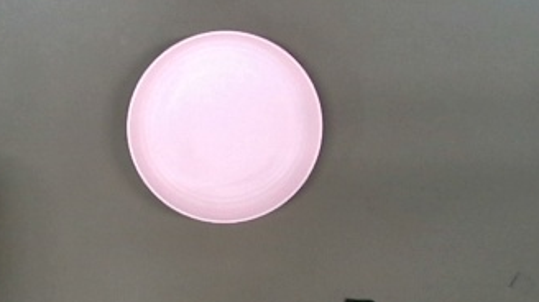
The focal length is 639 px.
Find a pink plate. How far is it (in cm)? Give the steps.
Pixel: (224, 127)
Edges: (127, 127), (323, 127)
Span in pixels = 323 − 127 = 196 px
True span ≈ 19.9 cm
Depth = focal length × true span / span in pixels = 639 × 19.9 / 196 = 64.9 cm
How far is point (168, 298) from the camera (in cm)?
69.4
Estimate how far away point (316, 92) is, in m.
0.645
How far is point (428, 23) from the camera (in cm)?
65.5
